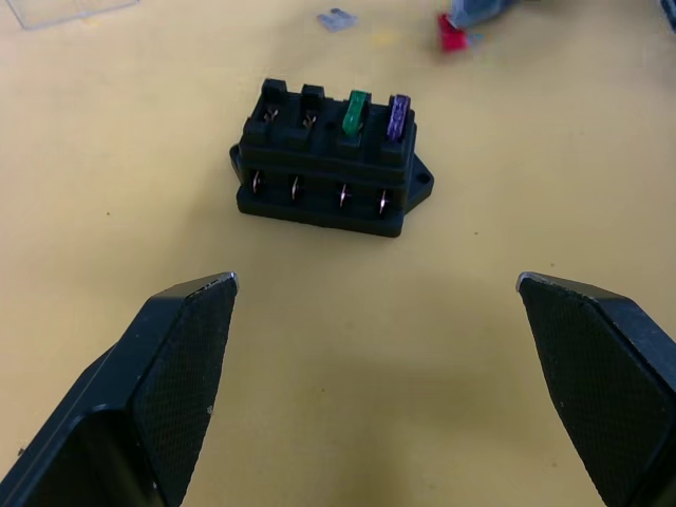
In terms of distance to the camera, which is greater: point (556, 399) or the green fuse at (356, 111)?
The green fuse at (356, 111)
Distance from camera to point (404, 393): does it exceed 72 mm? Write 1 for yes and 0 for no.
1
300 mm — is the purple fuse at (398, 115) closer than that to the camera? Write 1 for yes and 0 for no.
1
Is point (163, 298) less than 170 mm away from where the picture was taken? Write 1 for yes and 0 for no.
1
